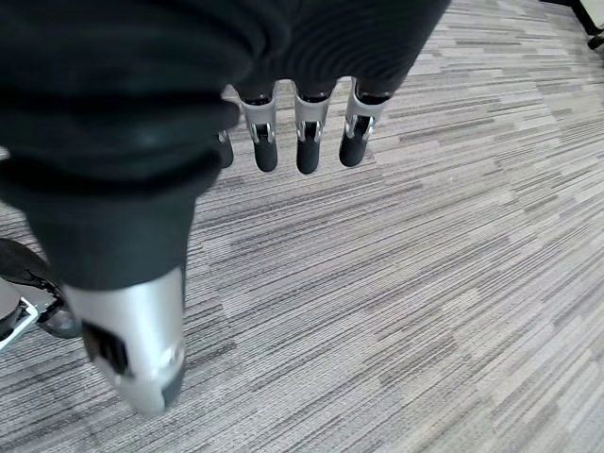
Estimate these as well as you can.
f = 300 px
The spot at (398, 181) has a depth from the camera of 69.6 cm.
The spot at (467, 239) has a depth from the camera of 71.1 cm.
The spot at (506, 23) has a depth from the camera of 111.5 cm.
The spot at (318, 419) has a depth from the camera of 49.5 cm.
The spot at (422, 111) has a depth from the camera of 79.8 cm.
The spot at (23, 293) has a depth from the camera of 35.2 cm.
